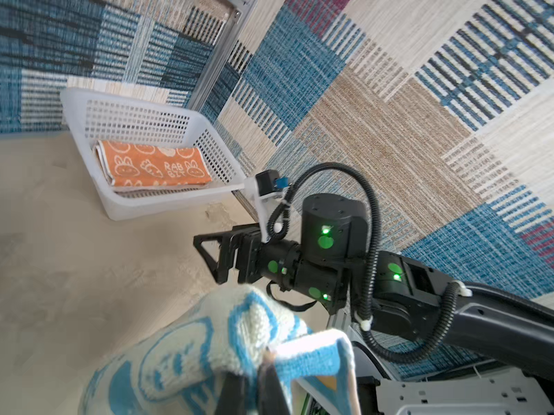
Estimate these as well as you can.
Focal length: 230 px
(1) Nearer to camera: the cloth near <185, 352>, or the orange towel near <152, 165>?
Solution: the cloth
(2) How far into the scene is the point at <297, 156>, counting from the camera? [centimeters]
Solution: approx. 66 centimeters
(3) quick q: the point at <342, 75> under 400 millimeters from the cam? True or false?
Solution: false
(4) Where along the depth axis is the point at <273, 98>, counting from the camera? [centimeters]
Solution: approx. 63 centimeters
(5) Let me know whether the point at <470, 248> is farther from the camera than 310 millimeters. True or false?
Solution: true
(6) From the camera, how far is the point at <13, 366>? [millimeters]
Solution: approx. 243 millimeters
